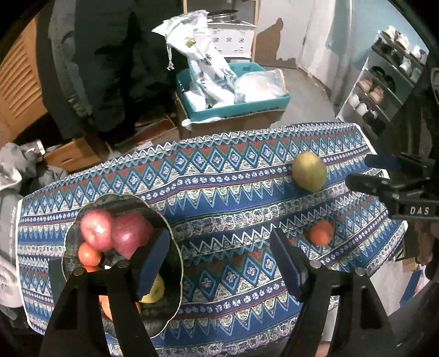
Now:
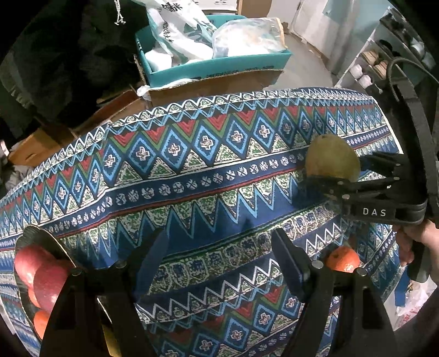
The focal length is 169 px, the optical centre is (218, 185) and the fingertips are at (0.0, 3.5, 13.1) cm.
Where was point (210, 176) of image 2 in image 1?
[237, 175]
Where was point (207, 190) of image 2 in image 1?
[235, 182]
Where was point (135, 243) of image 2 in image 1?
[195, 205]
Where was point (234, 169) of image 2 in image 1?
[250, 172]
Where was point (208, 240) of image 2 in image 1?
[235, 207]
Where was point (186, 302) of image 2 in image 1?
[221, 241]
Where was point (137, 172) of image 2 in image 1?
[197, 169]
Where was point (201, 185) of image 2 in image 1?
[232, 179]
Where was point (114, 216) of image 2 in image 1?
[182, 189]
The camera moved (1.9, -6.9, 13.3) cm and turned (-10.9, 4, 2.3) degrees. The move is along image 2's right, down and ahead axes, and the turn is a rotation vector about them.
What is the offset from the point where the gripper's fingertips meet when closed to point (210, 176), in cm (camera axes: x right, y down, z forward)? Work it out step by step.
Same point in image 1: (237, 175)
Lens distortion: small
Corrected for the turn = (237, 175) rotated by (10.9, -4, -2.3) degrees = (224, 142)
Parallax in y = 142 - 176 = -34 px
Pixels from centre = 142 - 185 = -43 px
Depth = (focal length × move down - pixels from centre × move ahead) / parallax = (169 × (-6.9) - (-43) × 13.3) / (-34) = (-1166.1 - (-571.9)) / (-34) = -594.2 / (-34) = 17.5 cm
Right of the camera = (x - centre x) × depth / focal length = (210 - 218) × 17.5 / 169 = -0.8 cm
Down from the camera = (y - centre y) × depth / focal length = (176 - 185) × 17.5 / 169 = -0.9 cm
Offset = (right, down, depth) - fingertips = (-0.8, -0.9, 17.5) - (0.0, 3.5, 13.1) = (-0.8, -4.4, 4.4) cm
Between the fingers? no
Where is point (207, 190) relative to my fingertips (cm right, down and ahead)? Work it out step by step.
Same point in image 1: (235, 182)
Lens distortion: small
Corrected for the turn = (235, 182) rotated by (10.9, -4, -2.3) degrees = (223, 149)
Parallax in y = 149 - 190 = -41 px
Pixels from centre = 149 - 185 = -36 px
Depth = (focal length × move down - pixels from centre × move ahead) / parallax = (169 × (-6.9) - (-36) × 13.3) / (-41) = (-1166.1 - (-478.8)) / (-41) = -687.3 / (-41) = 16.8 cm
Right of the camera = (x - centre x) × depth / focal length = (207 - 218) × 16.8 / 169 = -1.1 cm
Down from the camera = (y - centre y) × depth / focal length = (190 - 185) × 16.8 / 169 = 0.5 cm
Offset = (right, down, depth) - fingertips = (-1.1, 0.5, 16.8) - (0.0, 3.5, 13.1) = (-1.1, -3.0, 3.7) cm
Between the fingers? no
